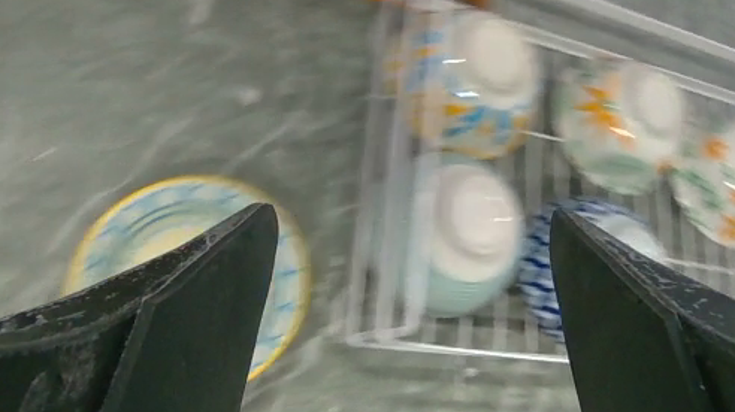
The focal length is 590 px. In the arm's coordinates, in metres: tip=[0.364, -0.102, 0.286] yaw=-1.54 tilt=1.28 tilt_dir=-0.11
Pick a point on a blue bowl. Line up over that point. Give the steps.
Blue bowl: at (535, 282)
Where the gripper would land: (251, 317)
Offset right in the picture ≈ 0.178 m
Offset up in the picture ≈ 0.026 m
Picture right, in the arm's axes = (cos(yaw), sin(yaw)) = (cos(-1.54), sin(-1.54)) = (0.031, -1.000)
Picture up, in the arm's axes = (-sin(yaw), cos(yaw)) = (1.000, 0.031)
Move = offset right × picture right + offset up × picture up = 0.178 × (0.031, -1.000) + 0.026 × (1.000, 0.031) = (0.032, -0.177) m
Goal = tip + move = (0.364, -0.102) + (0.032, -0.177) = (0.396, -0.279) m
Length of the move = √(0.032² + (-0.177)²) = 0.180 m
Already lined up (within 0.02 m)? 0.180 ≥ 0.02, so no
